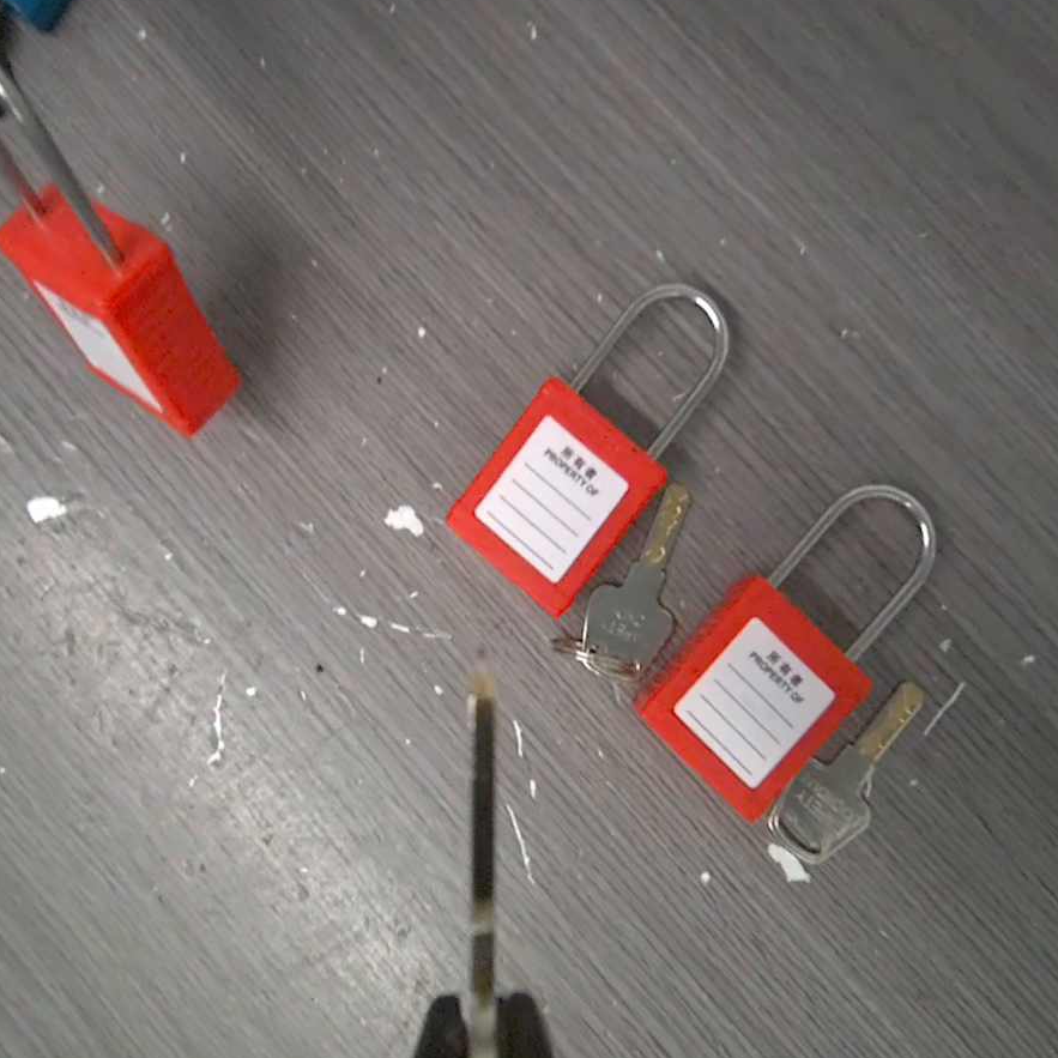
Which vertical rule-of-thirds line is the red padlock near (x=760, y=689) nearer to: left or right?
right

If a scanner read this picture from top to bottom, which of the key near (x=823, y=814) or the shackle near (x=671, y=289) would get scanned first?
the shackle

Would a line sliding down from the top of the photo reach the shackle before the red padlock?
yes

